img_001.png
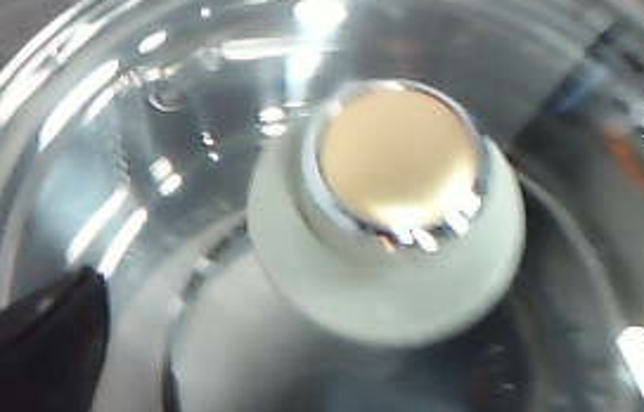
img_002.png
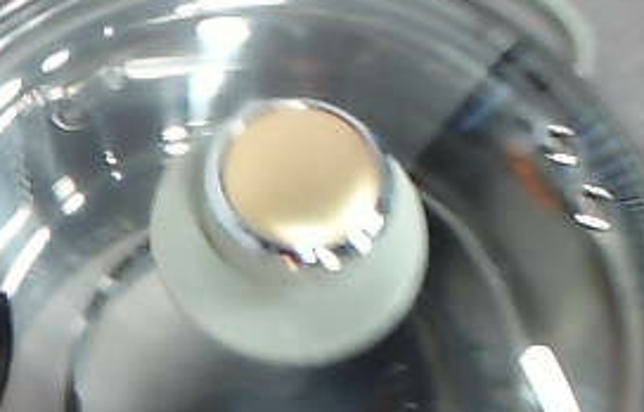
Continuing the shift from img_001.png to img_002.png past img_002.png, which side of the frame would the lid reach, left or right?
left
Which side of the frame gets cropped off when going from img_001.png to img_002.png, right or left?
left
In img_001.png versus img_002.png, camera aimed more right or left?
left
